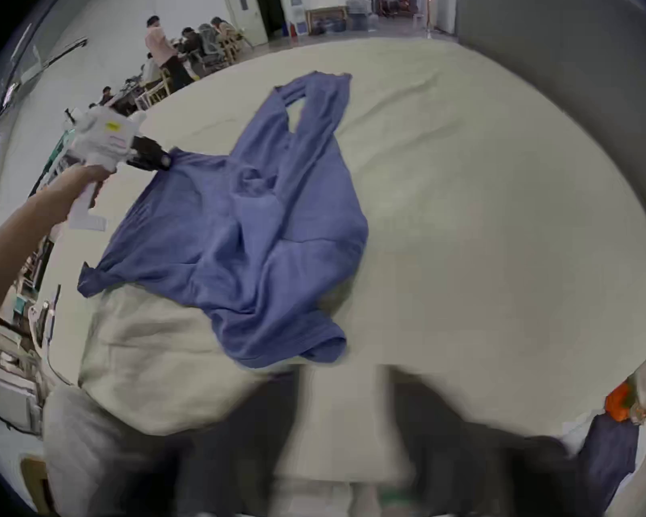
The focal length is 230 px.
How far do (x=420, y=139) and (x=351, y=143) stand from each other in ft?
0.33

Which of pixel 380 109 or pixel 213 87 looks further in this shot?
pixel 213 87

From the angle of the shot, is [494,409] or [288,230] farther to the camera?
[288,230]

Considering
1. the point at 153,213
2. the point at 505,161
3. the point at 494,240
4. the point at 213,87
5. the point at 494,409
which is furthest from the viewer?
the point at 213,87

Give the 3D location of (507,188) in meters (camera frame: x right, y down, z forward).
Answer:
(0.227, -0.091, 0.214)

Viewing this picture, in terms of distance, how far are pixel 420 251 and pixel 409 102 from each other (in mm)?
320

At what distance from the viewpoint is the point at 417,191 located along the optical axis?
233mm

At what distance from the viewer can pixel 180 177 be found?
1.157 feet

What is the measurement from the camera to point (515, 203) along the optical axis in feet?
0.66

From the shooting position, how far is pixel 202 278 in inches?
8.93

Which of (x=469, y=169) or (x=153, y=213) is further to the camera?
(x=153, y=213)

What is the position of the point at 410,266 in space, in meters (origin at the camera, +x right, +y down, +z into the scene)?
(0.079, 0.007, 0.195)

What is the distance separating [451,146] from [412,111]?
11.5cm

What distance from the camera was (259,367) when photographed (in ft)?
0.58

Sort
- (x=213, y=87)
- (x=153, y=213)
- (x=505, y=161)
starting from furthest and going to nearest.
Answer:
(x=213, y=87), (x=153, y=213), (x=505, y=161)

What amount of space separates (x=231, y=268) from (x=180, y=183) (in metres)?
0.24

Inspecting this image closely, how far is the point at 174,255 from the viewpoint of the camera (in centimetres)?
26.1

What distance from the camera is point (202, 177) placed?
328 millimetres

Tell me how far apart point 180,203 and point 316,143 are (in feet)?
0.75

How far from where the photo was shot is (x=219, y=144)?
37.5 centimetres

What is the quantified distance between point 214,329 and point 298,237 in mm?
127

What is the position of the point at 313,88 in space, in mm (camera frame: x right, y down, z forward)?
(-28, -366, 408)

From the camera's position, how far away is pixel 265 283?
20.4 centimetres
